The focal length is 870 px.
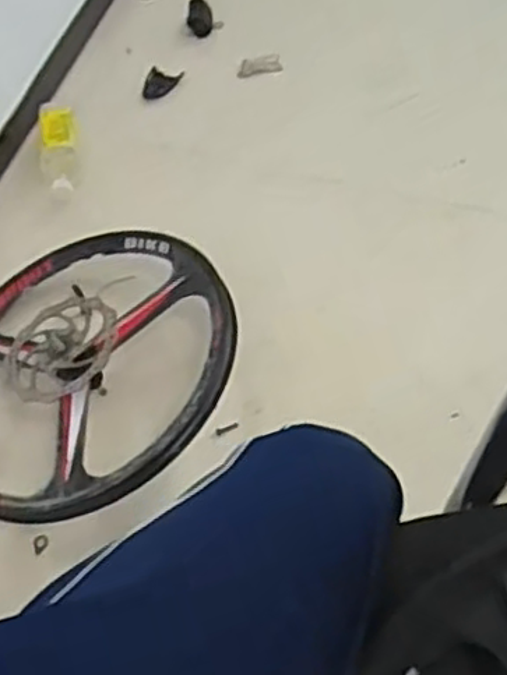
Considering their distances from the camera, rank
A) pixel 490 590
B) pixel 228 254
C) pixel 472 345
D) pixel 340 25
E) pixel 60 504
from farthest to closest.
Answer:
1. pixel 340 25
2. pixel 228 254
3. pixel 472 345
4. pixel 60 504
5. pixel 490 590

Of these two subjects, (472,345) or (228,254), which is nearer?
(472,345)

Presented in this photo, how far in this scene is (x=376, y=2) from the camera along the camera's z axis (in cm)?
151.3

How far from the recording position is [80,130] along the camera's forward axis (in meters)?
1.421

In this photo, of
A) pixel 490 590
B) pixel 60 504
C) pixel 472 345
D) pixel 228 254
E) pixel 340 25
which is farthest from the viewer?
pixel 340 25

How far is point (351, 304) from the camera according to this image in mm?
1163

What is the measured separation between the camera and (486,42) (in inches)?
55.87

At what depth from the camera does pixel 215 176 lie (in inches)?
54.41

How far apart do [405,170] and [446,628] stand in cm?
95.6

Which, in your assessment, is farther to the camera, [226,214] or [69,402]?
[226,214]

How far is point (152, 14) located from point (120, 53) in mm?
104

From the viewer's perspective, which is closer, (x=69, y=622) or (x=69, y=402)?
(x=69, y=622)

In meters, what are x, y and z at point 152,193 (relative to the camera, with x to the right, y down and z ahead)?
(-0.151, -0.218, 1.359)

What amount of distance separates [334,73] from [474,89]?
0.228 metres

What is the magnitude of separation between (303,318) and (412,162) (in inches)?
12.76

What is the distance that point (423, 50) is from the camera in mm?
1431

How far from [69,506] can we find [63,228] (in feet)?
1.717

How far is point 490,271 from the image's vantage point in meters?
1.080

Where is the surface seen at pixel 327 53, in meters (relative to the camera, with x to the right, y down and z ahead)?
(0.124, -0.466, 1.463)

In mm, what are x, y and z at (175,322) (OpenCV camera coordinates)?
(-110, -20, 1252)

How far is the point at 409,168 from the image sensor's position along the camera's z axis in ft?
4.307

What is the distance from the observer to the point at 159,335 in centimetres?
124.6

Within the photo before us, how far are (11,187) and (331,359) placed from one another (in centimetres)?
56.6
